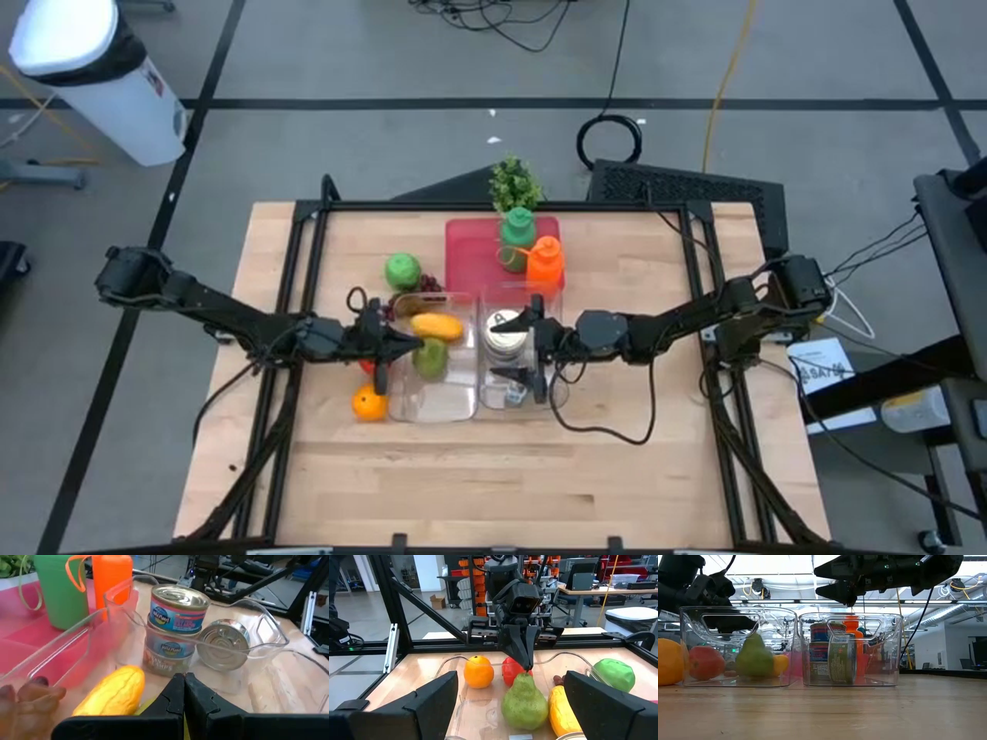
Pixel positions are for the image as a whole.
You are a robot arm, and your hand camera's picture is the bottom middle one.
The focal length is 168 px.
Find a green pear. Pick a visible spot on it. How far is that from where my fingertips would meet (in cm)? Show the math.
Where the fingertips would meet: pixel (511, 676), depth: about 10.9 cm
Green pear: pixel (524, 701), depth: about 27.0 cm
Forward = object depth - fingertip depth = 27.0 - 10.9 = 16.1 cm
Right of the fingertips: about 3.7 cm
Down from the fingertips: about 6.9 cm
Straight-line distance = sqrt(forward^2 + right^2 + down^2) = sqrt(16.1^2 + 3.7^2 + 6.9^2) = 17.9 cm
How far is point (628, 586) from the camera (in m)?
1.86
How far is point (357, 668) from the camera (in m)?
0.48
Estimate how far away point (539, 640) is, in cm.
34.1
